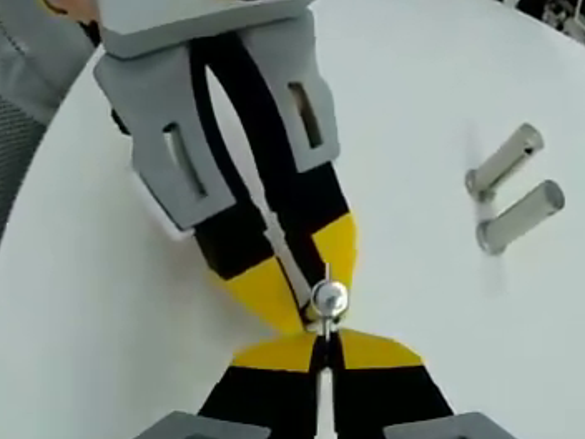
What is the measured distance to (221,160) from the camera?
0.115 m

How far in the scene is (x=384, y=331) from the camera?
0.179 metres

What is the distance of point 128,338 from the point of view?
0.518 feet

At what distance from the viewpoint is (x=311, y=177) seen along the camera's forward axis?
132 millimetres

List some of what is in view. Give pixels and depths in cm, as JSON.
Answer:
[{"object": "thin cotter pin", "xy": [328, 325], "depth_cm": 11.5}]

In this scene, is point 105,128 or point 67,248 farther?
point 105,128

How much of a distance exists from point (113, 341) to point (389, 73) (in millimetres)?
272

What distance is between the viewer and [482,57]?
30.5 centimetres

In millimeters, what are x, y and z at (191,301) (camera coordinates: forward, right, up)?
(171, -51, -42)

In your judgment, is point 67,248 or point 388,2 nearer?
point 67,248

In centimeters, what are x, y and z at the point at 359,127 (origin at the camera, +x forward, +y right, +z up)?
(23.4, 4.6, 6.3)

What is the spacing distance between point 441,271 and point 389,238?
0.038 m

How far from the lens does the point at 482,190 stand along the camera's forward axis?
0.219 m

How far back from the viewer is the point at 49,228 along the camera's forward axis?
0.171 meters

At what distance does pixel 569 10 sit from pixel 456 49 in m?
2.080

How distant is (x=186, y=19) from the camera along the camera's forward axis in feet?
0.256

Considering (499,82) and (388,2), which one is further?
(388,2)

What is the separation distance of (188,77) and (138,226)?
0.360ft
